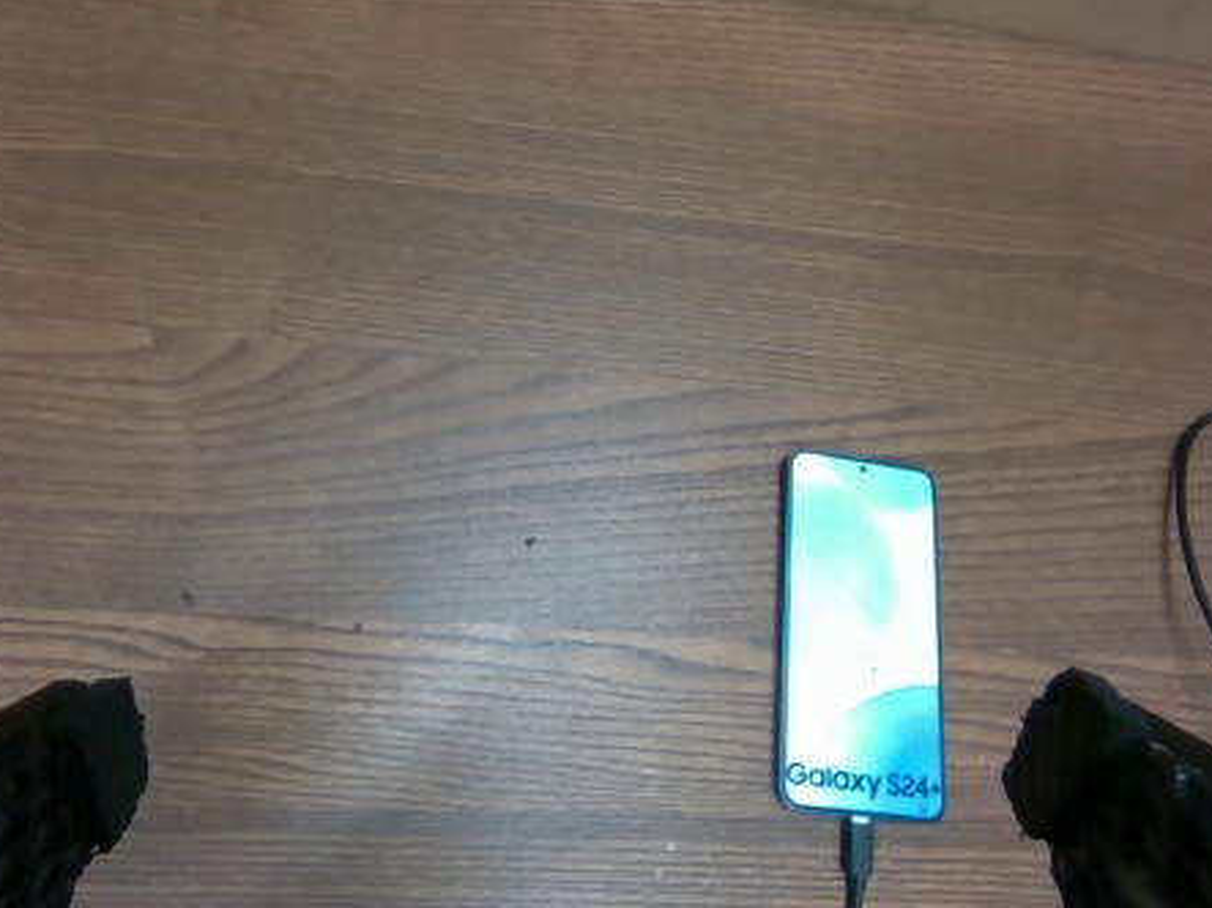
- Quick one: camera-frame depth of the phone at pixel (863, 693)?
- 38.8 cm.
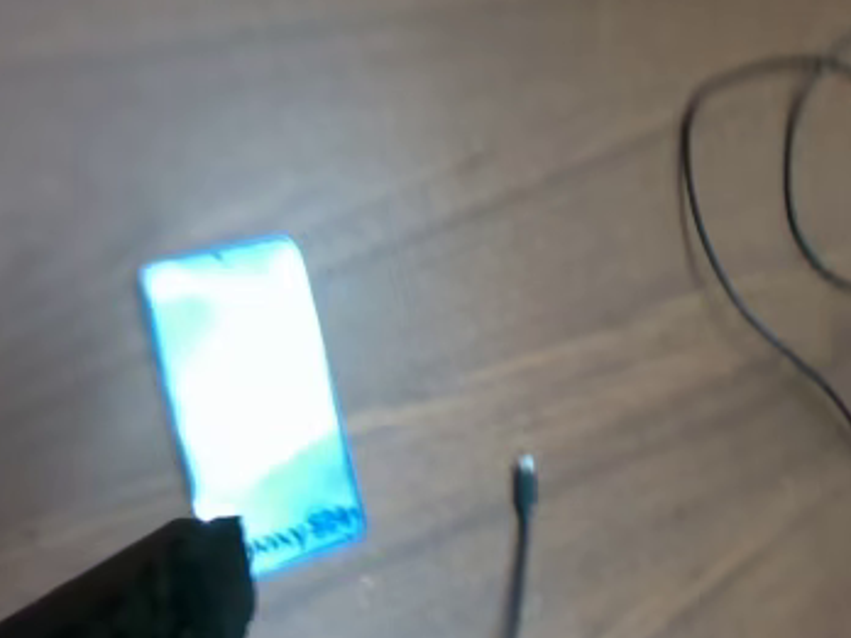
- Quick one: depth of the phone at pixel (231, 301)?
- 39.0 cm.
